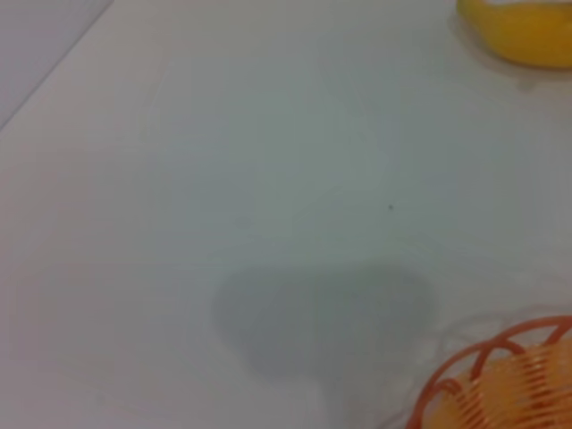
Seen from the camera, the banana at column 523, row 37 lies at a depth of 34.3 centimetres.
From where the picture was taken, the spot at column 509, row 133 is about 32.7 centimetres away.
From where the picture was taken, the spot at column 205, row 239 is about 31.7 centimetres away.
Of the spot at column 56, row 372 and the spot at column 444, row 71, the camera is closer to the spot at column 56, row 372.
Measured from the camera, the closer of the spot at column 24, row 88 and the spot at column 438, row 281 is the spot at column 438, row 281.
